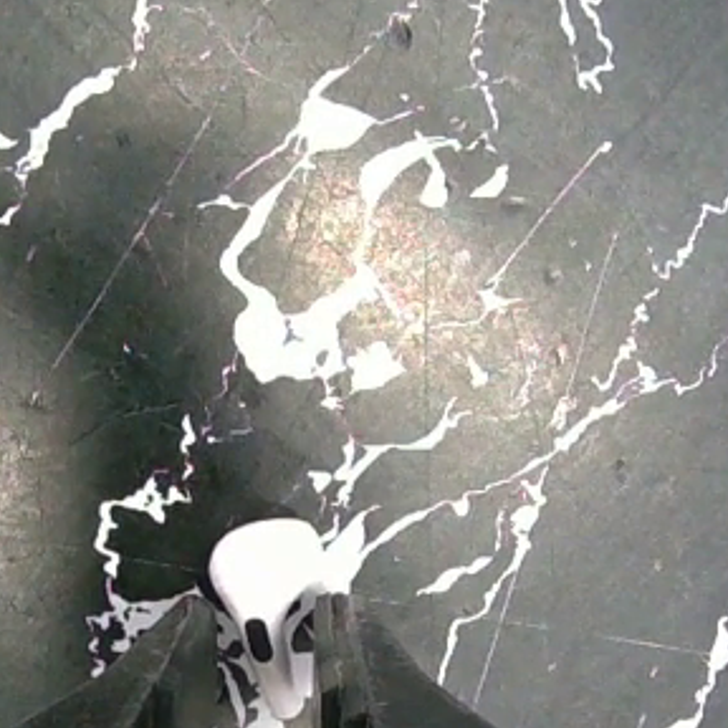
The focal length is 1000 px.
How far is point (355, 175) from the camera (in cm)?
13.8
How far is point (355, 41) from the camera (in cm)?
13.3
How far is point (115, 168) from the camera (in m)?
0.133
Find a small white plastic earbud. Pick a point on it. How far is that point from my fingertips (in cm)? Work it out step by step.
Where the fingertips would meet: at (263, 612), depth ≈ 14.9 cm
Small white plastic earbud: at (269, 564), depth ≈ 14.8 cm
Ahead = object depth - fingertip depth = 14.8 - 14.9 = -0.1 cm
Right of the fingertips ≈ 0.1 cm
Down from the fingertips ≈ -0.7 cm
Distance = √(ahead² + right² + down²) = √((-0.1)² + 0.1² + (-0.7)²) = 0.7 cm
